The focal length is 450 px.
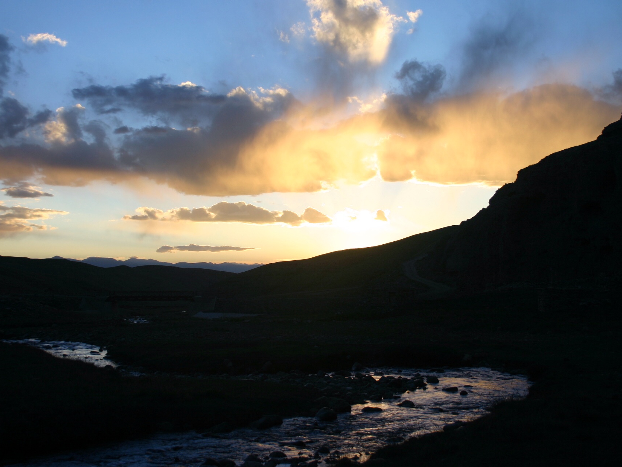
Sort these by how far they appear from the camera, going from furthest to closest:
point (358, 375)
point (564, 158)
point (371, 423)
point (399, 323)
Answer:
point (564, 158) → point (399, 323) → point (358, 375) → point (371, 423)

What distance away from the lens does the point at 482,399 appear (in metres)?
20.8

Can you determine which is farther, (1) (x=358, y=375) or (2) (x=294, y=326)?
(2) (x=294, y=326)

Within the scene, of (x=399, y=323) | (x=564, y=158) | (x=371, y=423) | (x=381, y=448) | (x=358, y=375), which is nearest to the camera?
(x=381, y=448)

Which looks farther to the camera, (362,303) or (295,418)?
(362,303)

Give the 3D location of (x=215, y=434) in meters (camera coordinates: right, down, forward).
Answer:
(-3.56, 7.54, 16.70)

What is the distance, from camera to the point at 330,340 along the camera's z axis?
1744 inches

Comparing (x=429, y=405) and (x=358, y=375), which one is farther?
(x=358, y=375)

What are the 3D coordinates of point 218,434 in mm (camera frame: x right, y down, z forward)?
(-3446, 7544, 16669)

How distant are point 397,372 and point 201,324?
45.2 m

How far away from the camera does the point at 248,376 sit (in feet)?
94.9

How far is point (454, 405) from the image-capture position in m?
20.1

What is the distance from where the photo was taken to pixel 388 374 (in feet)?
94.6

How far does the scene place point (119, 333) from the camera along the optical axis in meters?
57.9

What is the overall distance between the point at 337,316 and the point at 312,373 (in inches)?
1524

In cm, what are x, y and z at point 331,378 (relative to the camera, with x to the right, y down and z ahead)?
(124, 890, 2731)

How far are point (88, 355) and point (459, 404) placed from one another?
3377 centimetres

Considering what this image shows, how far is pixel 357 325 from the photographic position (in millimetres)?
56385

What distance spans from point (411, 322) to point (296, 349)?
920 inches

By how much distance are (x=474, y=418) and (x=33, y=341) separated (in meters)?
52.2

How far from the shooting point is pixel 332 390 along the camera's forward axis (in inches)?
921

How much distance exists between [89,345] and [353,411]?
4034cm

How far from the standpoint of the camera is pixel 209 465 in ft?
42.5
